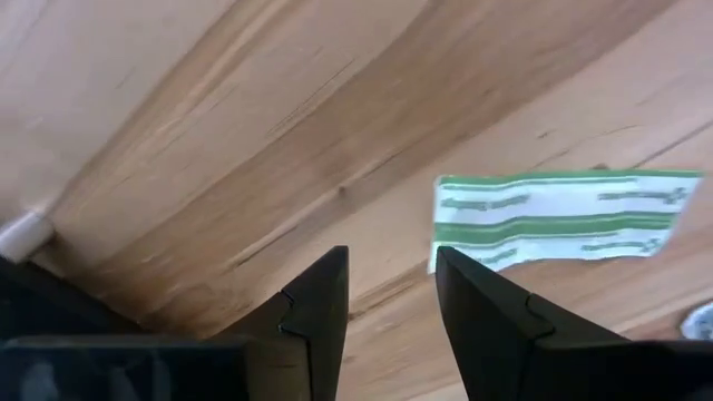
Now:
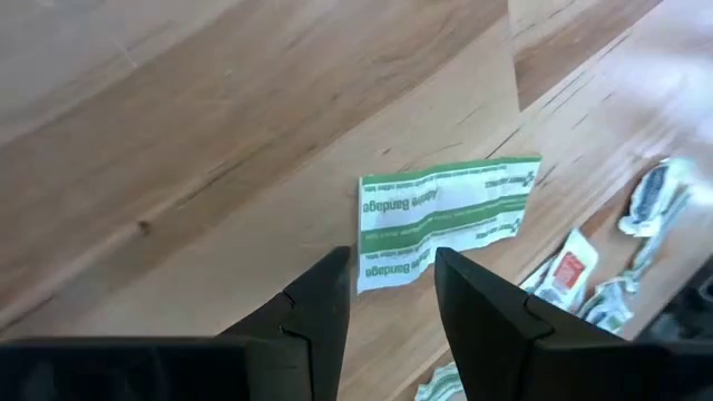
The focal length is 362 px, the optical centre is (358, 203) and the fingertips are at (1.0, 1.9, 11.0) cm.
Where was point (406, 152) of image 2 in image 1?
[563, 136]
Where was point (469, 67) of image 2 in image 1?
[645, 50]
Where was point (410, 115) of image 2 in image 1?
[568, 102]
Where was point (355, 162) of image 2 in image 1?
[504, 146]
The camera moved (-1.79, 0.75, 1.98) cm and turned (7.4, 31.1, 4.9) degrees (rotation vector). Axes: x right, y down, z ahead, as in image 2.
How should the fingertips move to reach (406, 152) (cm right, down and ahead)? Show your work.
Same point in image 1: (563, 136)
Lens distortion: small
Corrected for the turn = (563, 136) rotated by (-7.4, -31.1, -4.9) degrees = (343, 183)
Disparity in x = 343 − 406 = -63 px
Pixels from centre = 343 − 358 = -15 px
Depth = (focal length × move right − pixels from centre × move ahead) / disparity = (362 × (-1.79) − (-15) × 1.98) / (-63) = (-647.98 − (-29.7)) / (-63) = -618.28 / (-63) = 9.8 cm
Right of the camera = (x − centre x) × depth / focal length = (406 − 358) × 9.8 / 362 = 1.3 cm
Down from the camera = (y − centre y) × depth / focal length = (152 − 203) × 9.8 / 362 = -1.4 cm
From the fingertips = (right, down, depth) − fingertips = (1.3, -1.4, 9.8) − (1.0, 1.9, 11.0) = (0.3, -3.3, -1.2) cm
Between the fingers? no
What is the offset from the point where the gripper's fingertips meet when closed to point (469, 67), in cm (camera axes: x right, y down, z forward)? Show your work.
Same point in image 1: (645, 50)
Lens distortion: small
Corrected for the turn = (645, 50) rotated by (-7.4, -31.1, -4.9) degrees = (391, 117)
Disparity in x = 391 − 469 = -78 px
Pixels from centre = 391 − 358 = 33 px
Depth = (focal length × move right − pixels from centre × move ahead) / disparity = (362 × (-1.79) − 33 × 1.98) / (-78) = (-647.98 − 65.34) / (-78) = -713.32 / (-78) = 9.1 cm
Right of the camera = (x − centre x) × depth / focal length = (469 − 358) × 9.1 / 362 = 2.8 cm
Down from the camera = (y − centre y) × depth / focal length = (67 − 203) × 9.1 / 362 = -3.4 cm
From the fingertips = (right, down, depth) − fingertips = (2.8, -3.4, 9.1) − (1.0, 1.9, 11.0) = (1.8, -5.3, -1.9) cm
Between the fingers? no
